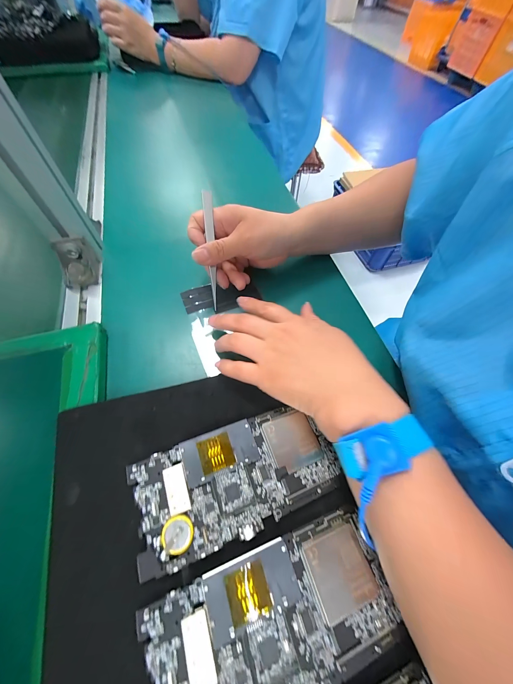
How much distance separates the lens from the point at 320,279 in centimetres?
32.3

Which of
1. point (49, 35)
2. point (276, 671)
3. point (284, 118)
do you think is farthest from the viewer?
point (284, 118)

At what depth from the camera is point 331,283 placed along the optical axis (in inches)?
12.59

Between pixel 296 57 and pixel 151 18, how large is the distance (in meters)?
0.40

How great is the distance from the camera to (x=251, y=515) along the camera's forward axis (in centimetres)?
17.6

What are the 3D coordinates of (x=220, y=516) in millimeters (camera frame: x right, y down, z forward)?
(-26, 125, 173)

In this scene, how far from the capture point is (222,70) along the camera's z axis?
744mm

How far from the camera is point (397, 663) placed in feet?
0.48

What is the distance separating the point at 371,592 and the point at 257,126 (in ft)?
3.50

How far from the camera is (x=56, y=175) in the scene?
24.7cm

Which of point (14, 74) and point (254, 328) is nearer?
point (254, 328)

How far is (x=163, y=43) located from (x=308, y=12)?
15.27 inches

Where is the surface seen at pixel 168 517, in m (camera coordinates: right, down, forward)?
(-0.061, 0.121, 0.168)

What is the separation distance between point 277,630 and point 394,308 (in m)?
1.50

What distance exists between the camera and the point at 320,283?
0.32 m

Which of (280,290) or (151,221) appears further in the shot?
(151,221)

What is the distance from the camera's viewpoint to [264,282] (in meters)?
0.32

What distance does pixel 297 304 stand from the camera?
1.038ft

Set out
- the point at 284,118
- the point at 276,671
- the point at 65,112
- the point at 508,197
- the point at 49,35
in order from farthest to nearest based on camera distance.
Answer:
1. the point at 284,118
2. the point at 65,112
3. the point at 49,35
4. the point at 508,197
5. the point at 276,671

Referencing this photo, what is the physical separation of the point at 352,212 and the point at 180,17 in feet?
3.17

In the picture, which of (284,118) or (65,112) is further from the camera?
(284,118)

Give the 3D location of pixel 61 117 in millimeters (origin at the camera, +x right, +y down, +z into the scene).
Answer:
(-522, -601, 652)

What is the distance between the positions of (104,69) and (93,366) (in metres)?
0.85
